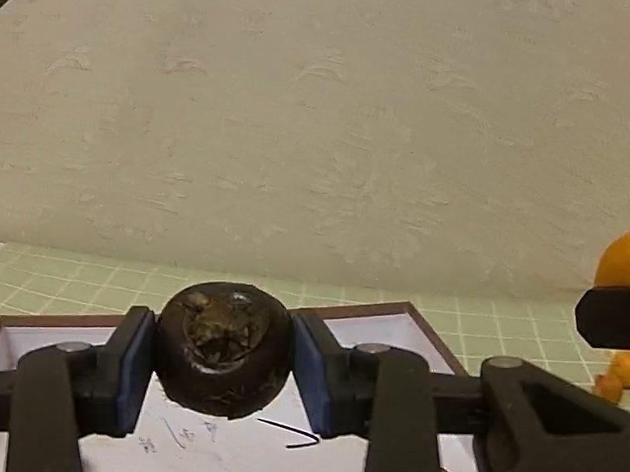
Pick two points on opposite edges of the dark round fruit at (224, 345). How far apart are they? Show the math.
Actual size ~ 3.1 cm
Endpoints: (224, 282), (224, 416)
Size in pixels = 416 - 282 = 134 px
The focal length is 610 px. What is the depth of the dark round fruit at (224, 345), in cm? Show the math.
Distance = focal length * actual size / size in pixels = 610 * 3.1 / 134 = 14.1 cm
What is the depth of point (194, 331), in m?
0.136
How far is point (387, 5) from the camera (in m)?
0.541
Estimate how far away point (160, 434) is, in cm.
38.4
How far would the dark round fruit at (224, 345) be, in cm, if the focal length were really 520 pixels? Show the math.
Distance = focal length * actual size / size in pixels = 520 * 3.1 / 134 = 12.0 cm
